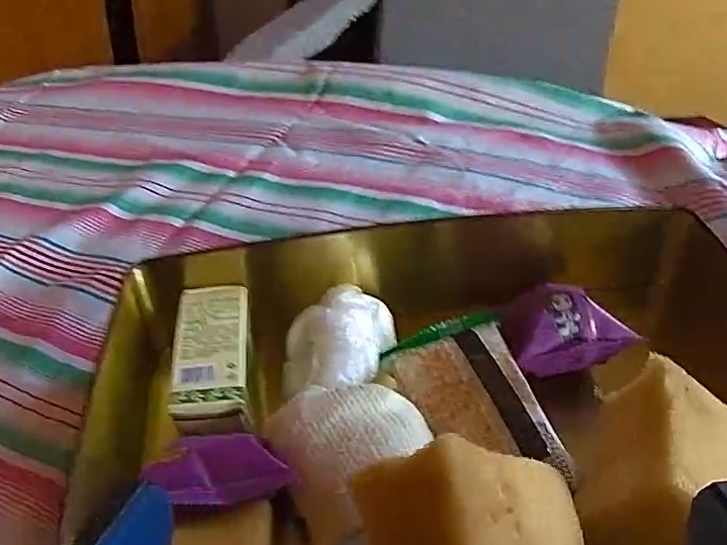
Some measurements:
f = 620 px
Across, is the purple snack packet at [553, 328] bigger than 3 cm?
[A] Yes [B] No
[A]
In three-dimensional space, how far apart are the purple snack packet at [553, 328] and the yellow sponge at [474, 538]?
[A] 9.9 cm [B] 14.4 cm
[B]
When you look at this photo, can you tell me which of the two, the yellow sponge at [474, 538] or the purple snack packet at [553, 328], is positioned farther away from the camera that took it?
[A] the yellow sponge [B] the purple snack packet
[B]
